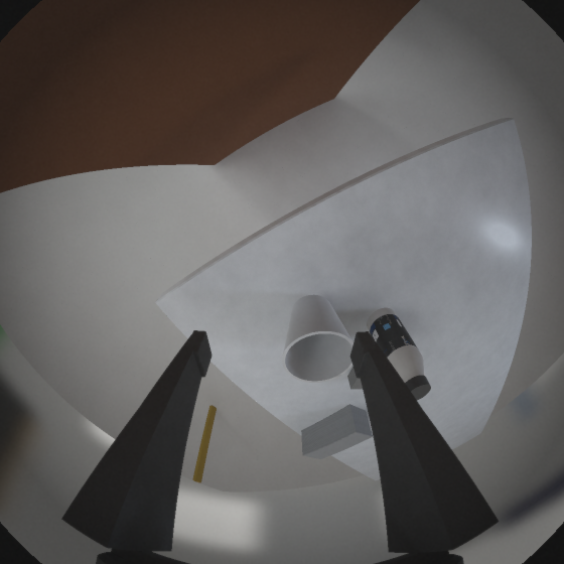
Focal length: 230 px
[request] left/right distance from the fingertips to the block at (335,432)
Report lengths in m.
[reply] right 0.105
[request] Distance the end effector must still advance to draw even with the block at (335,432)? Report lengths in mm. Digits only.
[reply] 103
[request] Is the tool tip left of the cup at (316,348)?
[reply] yes
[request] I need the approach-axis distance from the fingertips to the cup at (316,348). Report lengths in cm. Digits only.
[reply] 11.3
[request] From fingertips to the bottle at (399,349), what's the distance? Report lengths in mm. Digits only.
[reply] 170
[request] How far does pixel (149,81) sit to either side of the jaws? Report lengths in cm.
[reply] left 15.5
